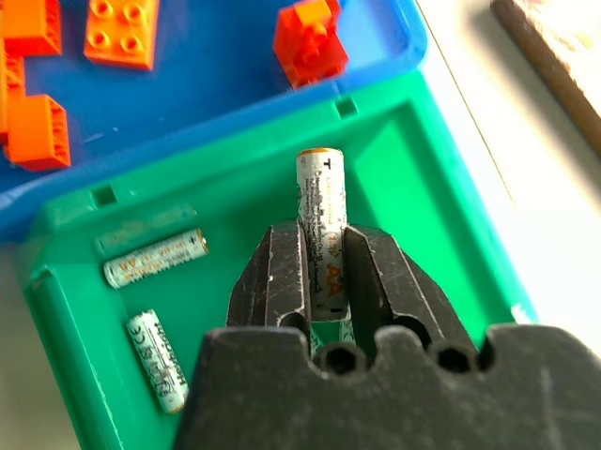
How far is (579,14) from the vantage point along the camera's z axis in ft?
0.681

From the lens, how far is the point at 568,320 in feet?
0.669

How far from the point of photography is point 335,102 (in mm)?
130

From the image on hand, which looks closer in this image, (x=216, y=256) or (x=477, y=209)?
(x=477, y=209)

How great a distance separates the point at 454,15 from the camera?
228 mm

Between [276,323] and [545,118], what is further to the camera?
[545,118]

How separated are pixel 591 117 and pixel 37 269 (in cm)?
27.4

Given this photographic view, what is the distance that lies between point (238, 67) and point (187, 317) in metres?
0.134

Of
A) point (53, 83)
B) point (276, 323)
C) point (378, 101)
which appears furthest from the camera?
point (53, 83)

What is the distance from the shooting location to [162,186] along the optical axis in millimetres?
122

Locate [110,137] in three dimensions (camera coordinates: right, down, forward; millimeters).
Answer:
(-95, -44, 187)

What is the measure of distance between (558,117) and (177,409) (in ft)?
0.888

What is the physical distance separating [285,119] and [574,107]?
7.24 inches

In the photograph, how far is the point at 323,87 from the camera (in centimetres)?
13.5

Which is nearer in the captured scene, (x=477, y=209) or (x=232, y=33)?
(x=477, y=209)

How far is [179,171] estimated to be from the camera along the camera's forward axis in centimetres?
12.2

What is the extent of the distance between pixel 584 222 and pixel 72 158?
0.935ft

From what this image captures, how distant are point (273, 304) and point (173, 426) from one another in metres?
0.146

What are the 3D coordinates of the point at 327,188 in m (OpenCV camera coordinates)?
(0.009, -0.010, 0.106)

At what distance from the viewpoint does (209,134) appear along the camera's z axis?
12.5 cm

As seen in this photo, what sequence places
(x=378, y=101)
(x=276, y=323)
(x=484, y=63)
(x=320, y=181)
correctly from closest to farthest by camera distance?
1. (x=276, y=323)
2. (x=320, y=181)
3. (x=378, y=101)
4. (x=484, y=63)

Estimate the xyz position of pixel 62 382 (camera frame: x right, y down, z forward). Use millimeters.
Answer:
(-79, 54, 124)

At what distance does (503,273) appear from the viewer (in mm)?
121
